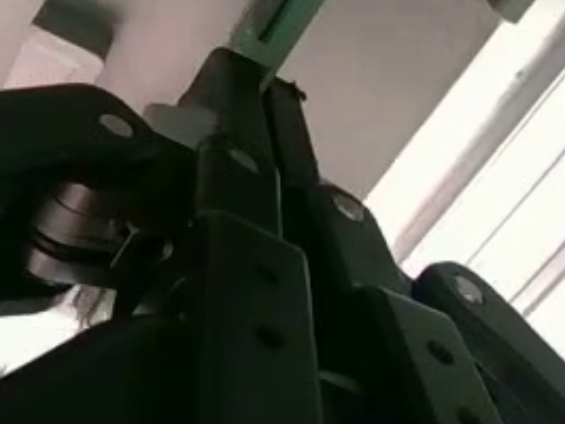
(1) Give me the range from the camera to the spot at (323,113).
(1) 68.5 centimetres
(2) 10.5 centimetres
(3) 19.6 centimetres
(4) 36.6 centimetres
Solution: (3)
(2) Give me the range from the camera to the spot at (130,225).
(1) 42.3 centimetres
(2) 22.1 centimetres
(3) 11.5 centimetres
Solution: (3)
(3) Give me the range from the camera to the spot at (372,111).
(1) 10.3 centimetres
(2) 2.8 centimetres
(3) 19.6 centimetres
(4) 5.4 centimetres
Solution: (3)
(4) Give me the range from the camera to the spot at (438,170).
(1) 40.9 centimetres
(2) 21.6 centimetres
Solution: (2)
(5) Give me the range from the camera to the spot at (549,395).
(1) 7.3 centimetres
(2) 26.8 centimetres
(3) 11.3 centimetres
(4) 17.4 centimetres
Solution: (3)
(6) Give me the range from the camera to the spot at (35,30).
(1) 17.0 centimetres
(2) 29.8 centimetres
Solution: (1)
